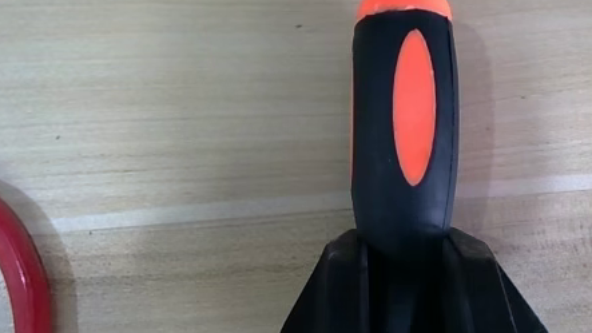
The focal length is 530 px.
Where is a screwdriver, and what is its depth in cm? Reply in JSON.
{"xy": [404, 117], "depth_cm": 10.5}
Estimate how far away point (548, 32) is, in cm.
13.8
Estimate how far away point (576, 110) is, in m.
0.136
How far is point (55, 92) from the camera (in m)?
0.123
